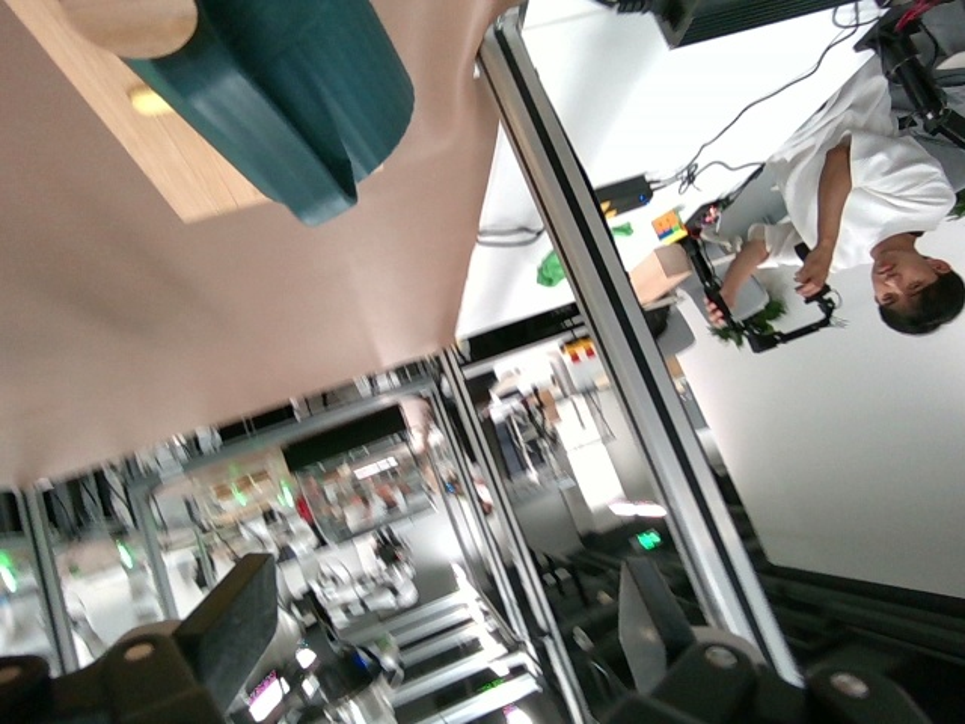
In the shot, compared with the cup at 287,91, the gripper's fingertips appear lower.
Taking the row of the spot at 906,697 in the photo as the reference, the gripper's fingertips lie above it.
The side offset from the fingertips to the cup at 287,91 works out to 5 centimetres left.
